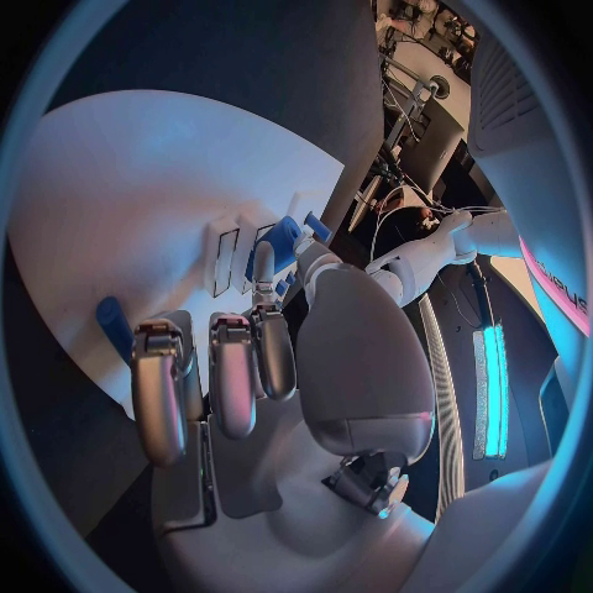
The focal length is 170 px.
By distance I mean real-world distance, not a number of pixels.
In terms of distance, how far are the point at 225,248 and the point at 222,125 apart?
6.9cm

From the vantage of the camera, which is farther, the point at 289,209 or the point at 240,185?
the point at 289,209

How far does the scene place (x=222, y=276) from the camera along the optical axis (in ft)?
0.44

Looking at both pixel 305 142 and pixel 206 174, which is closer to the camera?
pixel 206 174

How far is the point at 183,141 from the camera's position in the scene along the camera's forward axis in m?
0.06

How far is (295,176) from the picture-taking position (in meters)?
0.17

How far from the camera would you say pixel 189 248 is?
101 millimetres

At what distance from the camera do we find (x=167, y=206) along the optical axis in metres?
0.07

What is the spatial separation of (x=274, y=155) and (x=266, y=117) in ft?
0.10

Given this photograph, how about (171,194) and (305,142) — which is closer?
(171,194)

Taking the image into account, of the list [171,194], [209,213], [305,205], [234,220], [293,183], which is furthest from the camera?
[305,205]

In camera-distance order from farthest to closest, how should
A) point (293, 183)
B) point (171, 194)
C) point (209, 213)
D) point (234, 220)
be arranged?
point (293, 183), point (234, 220), point (209, 213), point (171, 194)

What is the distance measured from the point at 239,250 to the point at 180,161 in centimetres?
7.6

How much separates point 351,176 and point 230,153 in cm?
40.3

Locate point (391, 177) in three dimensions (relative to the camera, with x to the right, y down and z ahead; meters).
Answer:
(0.456, -0.440, 0.620)

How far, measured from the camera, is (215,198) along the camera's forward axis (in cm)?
9.8

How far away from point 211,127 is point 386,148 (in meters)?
0.80

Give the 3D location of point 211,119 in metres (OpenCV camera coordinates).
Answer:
(-0.042, -0.074, 0.062)

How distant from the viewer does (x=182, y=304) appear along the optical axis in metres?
0.12

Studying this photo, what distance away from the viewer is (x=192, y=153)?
6.6 centimetres

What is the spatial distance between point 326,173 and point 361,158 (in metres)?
0.24

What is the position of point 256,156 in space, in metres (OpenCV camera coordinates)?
(-0.027, -0.082, 0.105)

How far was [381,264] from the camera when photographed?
1.176ft
